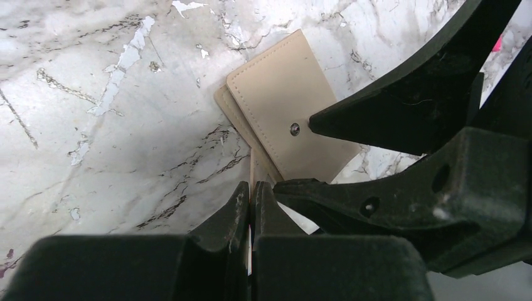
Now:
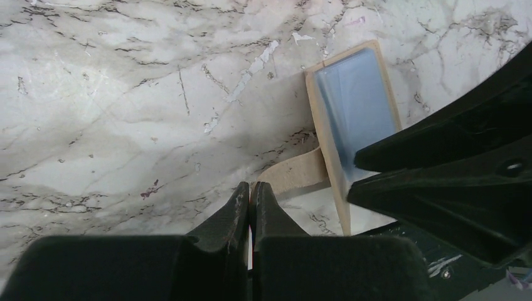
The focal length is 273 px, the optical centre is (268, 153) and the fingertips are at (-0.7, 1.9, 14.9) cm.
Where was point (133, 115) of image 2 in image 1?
out of view
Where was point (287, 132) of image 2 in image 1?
[197, 135]
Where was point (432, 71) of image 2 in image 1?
[366, 23]
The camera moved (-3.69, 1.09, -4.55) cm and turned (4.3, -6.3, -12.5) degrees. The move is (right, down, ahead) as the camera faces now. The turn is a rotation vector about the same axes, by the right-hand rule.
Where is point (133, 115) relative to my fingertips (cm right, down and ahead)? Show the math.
Match in image 1: out of view, so can't triangulate
Estimated depth ≈ 16.6 cm
Right of the camera = (x - centre x) × depth / focal length = (133 - 268) × 16.6 / 273 = -8.2 cm
Down from the camera = (y - centre y) × depth / focal length = (115 - 153) × 16.6 / 273 = -2.3 cm
From the fingertips = (right, down, depth) - fingertips = (-8.2, -2.3, 16.6) - (-0.7, 1.9, 14.9) = (-7.5, -4.2, 1.7) cm
Would closing now pinch that exact spot? no
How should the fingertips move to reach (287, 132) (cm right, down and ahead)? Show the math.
Match in image 1: (197, 135)
Lens distortion: small
With the camera's turn undone = (197, 135) rotated by (-4.3, 6.3, 12.5) degrees = (231, 144)
Disparity in x = 231 - 287 = -56 px
Pixels from centre = 231 - 268 = -37 px
Depth = (focal length × move right - pixels from centre × move ahead) / disparity = (273 × (-3.69) - (-37) × (-4.55)) / (-56) = (-1007.37 - 168.35) / (-56) = -1175.72 / (-56) = 21.0 cm
Right of the camera = (x - centre x) × depth / focal length = (287 - 268) × 21.0 / 273 = 1.5 cm
Down from the camera = (y - centre y) × depth / focal length = (132 - 153) × 21.0 / 273 = -1.6 cm
From the fingertips = (right, down, depth) - fingertips = (1.5, -1.6, 21.0) - (-0.7, 1.9, 14.9) = (2.2, -3.5, 6.1) cm
Would closing now pinch that exact spot? no
